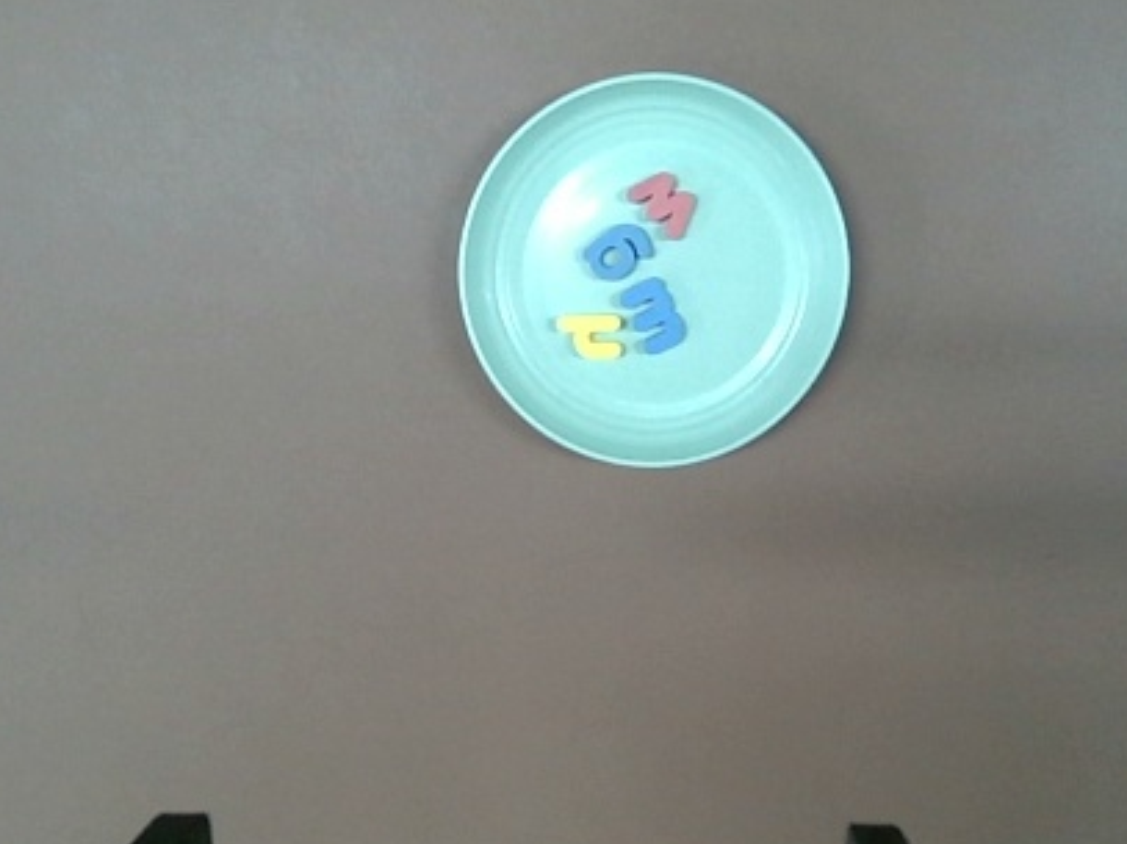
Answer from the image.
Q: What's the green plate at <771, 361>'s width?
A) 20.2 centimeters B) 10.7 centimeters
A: A)
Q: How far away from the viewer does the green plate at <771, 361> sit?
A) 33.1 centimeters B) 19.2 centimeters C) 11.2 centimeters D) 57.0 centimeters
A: D)
